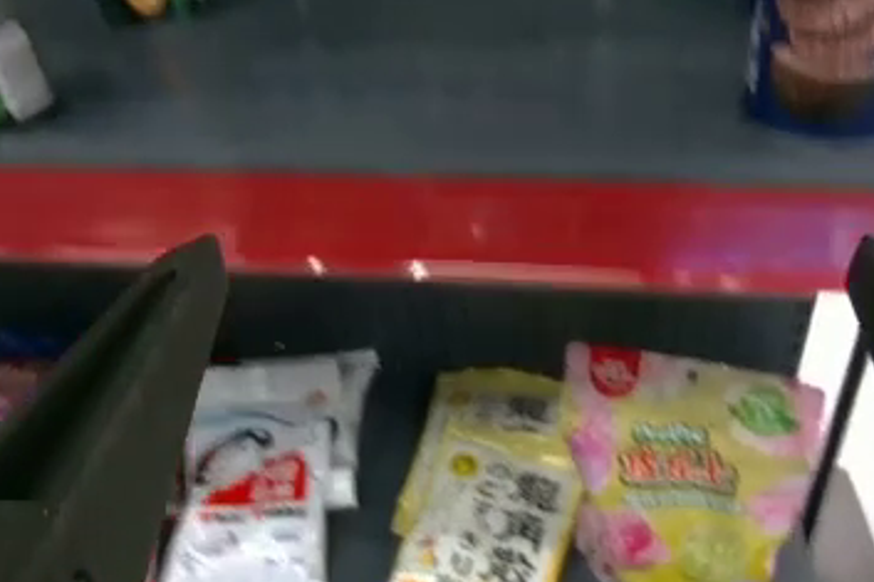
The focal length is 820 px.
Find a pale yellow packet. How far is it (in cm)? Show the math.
Position in the image: (481, 553)
Endpoints: (417, 518), (562, 561)
Apparent size = √((562 - 417)² + (561 - 518)²) = 151 px
Real size ≈ 12.1 cm
Distance = focal length × real size / apparent size = 820 × 12.1 / 151 = 65.7 cm
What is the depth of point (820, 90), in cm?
31.2
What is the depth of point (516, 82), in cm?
39.7
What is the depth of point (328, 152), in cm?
34.7
